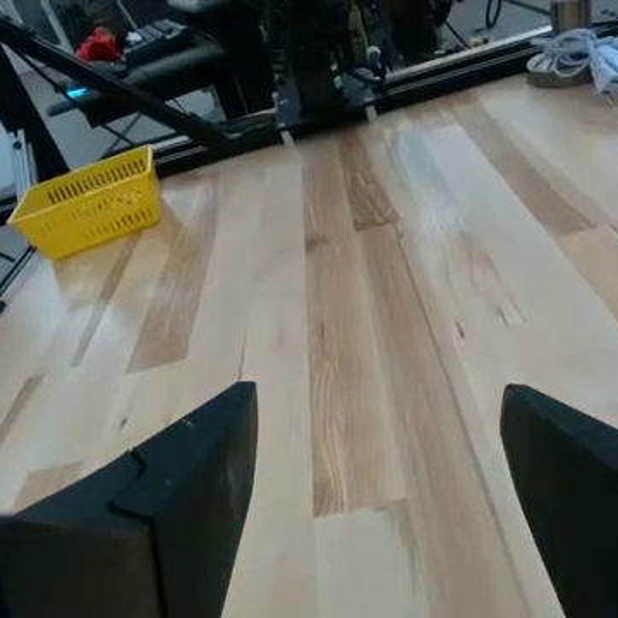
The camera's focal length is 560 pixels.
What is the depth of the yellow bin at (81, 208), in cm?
56.8
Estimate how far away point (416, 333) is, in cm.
33.8
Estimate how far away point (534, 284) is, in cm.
34.7
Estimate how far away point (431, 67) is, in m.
0.73
